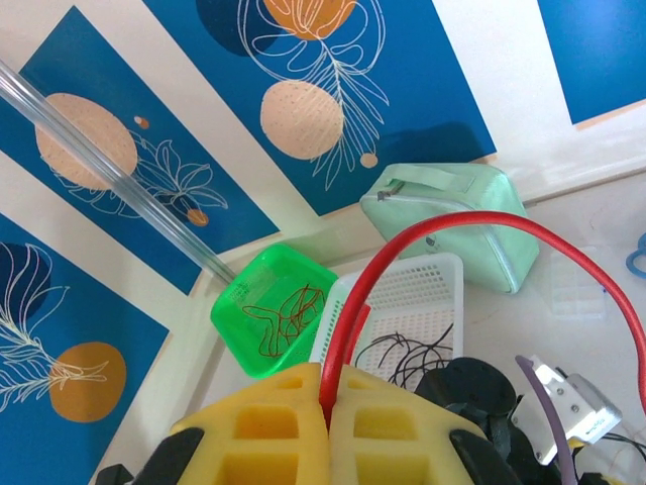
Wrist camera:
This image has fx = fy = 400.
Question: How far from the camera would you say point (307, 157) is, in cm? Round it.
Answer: 84 cm

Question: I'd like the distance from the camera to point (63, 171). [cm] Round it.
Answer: 89 cm

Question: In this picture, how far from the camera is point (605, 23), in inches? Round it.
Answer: 22 in

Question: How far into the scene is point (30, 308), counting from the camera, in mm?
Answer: 776 mm

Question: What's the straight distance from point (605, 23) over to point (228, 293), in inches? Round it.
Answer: 36 in

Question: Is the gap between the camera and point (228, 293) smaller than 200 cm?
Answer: yes

